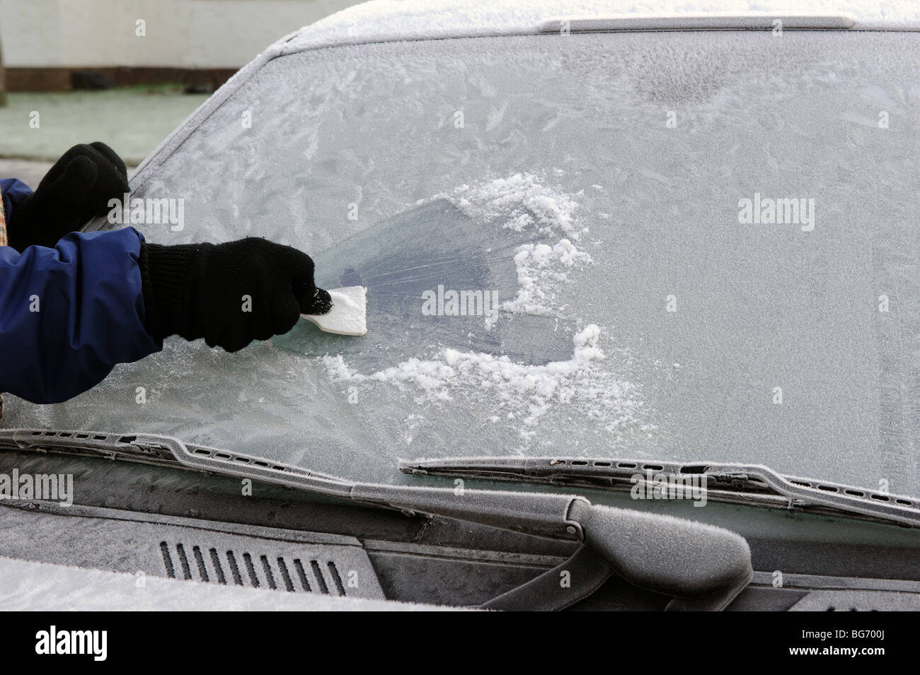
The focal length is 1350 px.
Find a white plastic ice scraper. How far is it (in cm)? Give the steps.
Pixel: (344, 312)
Endpoints: (319, 329), (366, 297)
Size in the image = √((366 − 319)² + (329 − 297)²) = 57 px
Physical size ≈ 5.4 cm
Distance = focal length × physical size / size in the image = 1350 × 5.4 / 57 = 127.9 cm
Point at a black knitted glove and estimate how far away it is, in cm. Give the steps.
Pixel: (227, 290)
Endpoints: (143, 290), (328, 294)
Size in the image = √((328 − 143)² + (294 − 290)²) = 185 px
Physical size ≈ 17.2 cm
Distance = focal length × physical size / size in the image = 1350 × 17.2 / 185 = 125.5 cm
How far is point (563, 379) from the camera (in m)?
1.19
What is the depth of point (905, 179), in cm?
127.8
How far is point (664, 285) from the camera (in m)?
1.24
